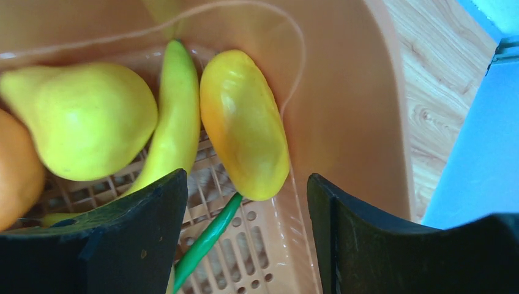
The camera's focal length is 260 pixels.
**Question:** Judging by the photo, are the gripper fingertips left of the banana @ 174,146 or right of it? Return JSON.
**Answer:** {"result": "right"}

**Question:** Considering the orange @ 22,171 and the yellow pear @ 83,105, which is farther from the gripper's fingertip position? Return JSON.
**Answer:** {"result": "orange"}

